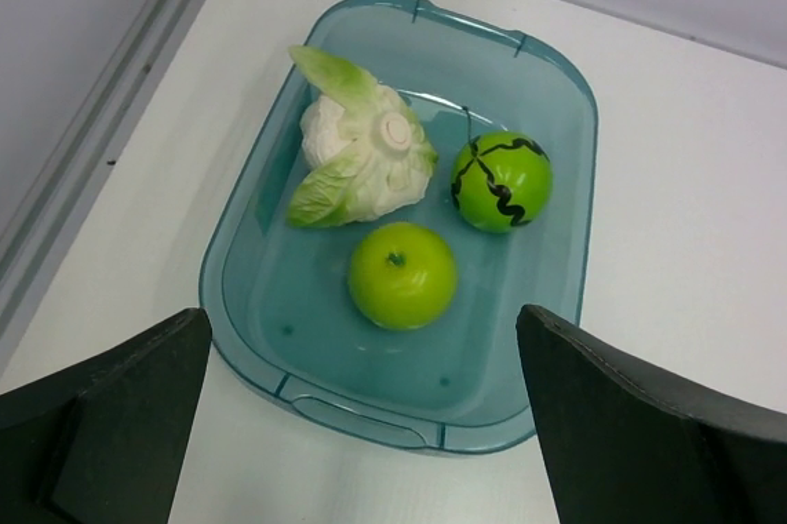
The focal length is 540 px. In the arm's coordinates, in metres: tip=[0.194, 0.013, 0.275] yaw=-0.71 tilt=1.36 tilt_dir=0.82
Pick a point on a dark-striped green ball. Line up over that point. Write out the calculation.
Dark-striped green ball: pixel (502, 181)
Where the gripper would land: (304, 449)
Error right in the picture ≈ 0.135 m
Error up in the picture ≈ 0.185 m
Picture right, in the arm's axes = (cos(yaw), sin(yaw)) = (cos(-0.71), sin(-0.71)) = (0.758, -0.652)
Picture up, in the arm's axes = (-sin(yaw), cos(yaw)) = (0.652, 0.758)
Move = error right × picture right + error up × picture up = 0.135 × (0.758, -0.652) + 0.185 × (0.652, 0.758) = (0.223, 0.052) m
Goal = tip + move = (0.194, 0.013) + (0.223, 0.052) = (0.417, 0.065) m
Distance to move = √(0.223² + 0.052²) = 0.229 m
Lined up already (within 0.02 m)? 0.229 ≥ 0.02, so no
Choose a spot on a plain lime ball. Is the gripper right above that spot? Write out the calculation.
Plain lime ball: pixel (403, 273)
Where the gripper would land: (304, 449)
Error right in the picture ≈ 0.058 m
Error up in the picture ≈ 0.107 m
Picture right, in the arm's axes = (cos(yaw), sin(yaw)) = (cos(-0.71), sin(-0.71)) = (0.758, -0.652)
Picture up, in the arm's axes = (-sin(yaw), cos(yaw)) = (0.652, 0.758)
Move = error right × picture right + error up × picture up = 0.058 × (0.758, -0.652) + 0.107 × (0.652, 0.758) = (0.114, 0.043) m
Goal = tip + move = (0.194, 0.013) + (0.114, 0.043) = (0.308, 0.056) m
Distance to move = √(0.114² + 0.043²) = 0.122 m
Lined up (within 0.02 m)? 0.122 ≥ 0.02, so no
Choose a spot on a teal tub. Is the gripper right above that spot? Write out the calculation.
Teal tub: pixel (558, 73)
Where the gripper would land: (304, 449)
Error right in the picture ≈ 0.202 m
Error up in the picture ≈ 0.304 m
Picture right, in the arm's axes = (cos(yaw), sin(yaw)) = (cos(-0.71), sin(-0.71)) = (0.758, -0.652)
Picture up, in the arm's axes = (-sin(yaw), cos(yaw)) = (0.652, 0.758)
Move = error right × picture right + error up × picture up = 0.202 × (0.758, -0.652) + 0.304 × (0.652, 0.758) = (0.351, 0.099) m
Goal = tip + move = (0.194, 0.013) + (0.351, 0.099) = (0.545, 0.112) m
Distance to move = √(0.351² + 0.099²) = 0.365 m
Lined up (within 0.02 m)? 0.365 ≥ 0.02, so no
